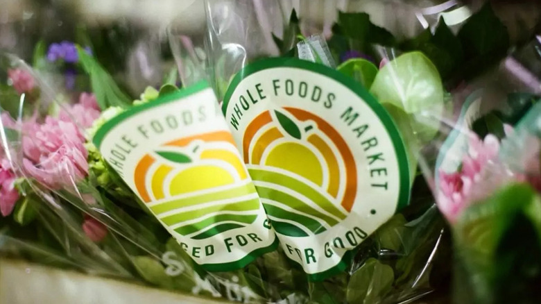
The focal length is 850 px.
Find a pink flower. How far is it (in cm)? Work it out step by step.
Location: (467, 177)
Endpoints: (444, 215), (492, 134)
Size in pixels = √((492 − 444)² + (215 − 134)²) = 94 px
Physical size ≈ 4.0 cm
Depth = focal length × physical size / size in pixels = 850 × 4.0 / 94 = 36.2 cm
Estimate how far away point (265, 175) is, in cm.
39.9
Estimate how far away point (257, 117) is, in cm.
38.9
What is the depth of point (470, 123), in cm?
38.4
